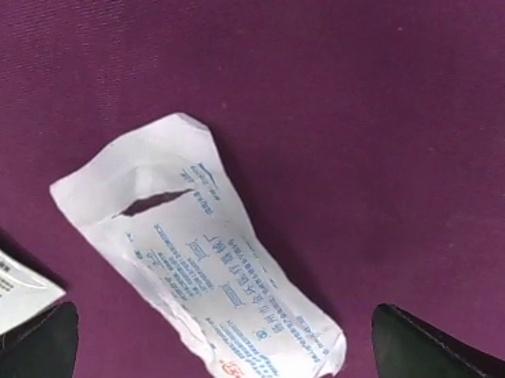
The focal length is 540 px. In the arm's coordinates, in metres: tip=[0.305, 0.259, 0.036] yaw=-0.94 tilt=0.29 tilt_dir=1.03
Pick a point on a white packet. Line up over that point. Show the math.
White packet: pixel (188, 252)
Going straight down, the gripper lands at: (229, 283)
Offset right in the picture: about -0.012 m
Offset up in the picture: about 0.010 m
Picture right, in the arm's axes = (cos(yaw), sin(yaw)) = (cos(-0.94), sin(-0.94)) = (0.590, -0.808)
Picture up, in the arm's axes = (-sin(yaw), cos(yaw)) = (0.808, 0.590)
Move = offset right * picture right + offset up * picture up = -0.012 * (0.590, -0.808) + 0.010 * (0.808, 0.590) = (0.001, 0.016) m
Target = tip + move = (0.305, 0.259) + (0.001, 0.016) = (0.306, 0.275) m
Length of the move = sqrt(0.001^2 + 0.016^2) = 0.016 m
Lined up to begin with (within 0.02 m)? 0.016 < 0.02, so yes
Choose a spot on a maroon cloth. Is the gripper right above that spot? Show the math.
Maroon cloth: pixel (422, 91)
Going straight down, the gripper lands at: (229, 283)
Offset right in the picture: about 0.046 m
Offset up in the picture: about 0.058 m
Picture right, in the arm's axes = (cos(yaw), sin(yaw)) = (cos(-0.94), sin(-0.94)) = (0.590, -0.808)
Picture up, in the arm's axes = (-sin(yaw), cos(yaw)) = (0.808, 0.590)
Move = offset right * picture right + offset up * picture up = 0.046 * (0.590, -0.808) + 0.058 * (0.808, 0.590) = (0.074, -0.003) m
Target = tip + move = (0.305, 0.259) + (0.074, -0.003) = (0.379, 0.256) m
Length of the move = sqrt(0.074^2 + (-0.003)^2) = 0.074 m
Lined up (within 0.02 m)? 0.074 >= 0.02, so no
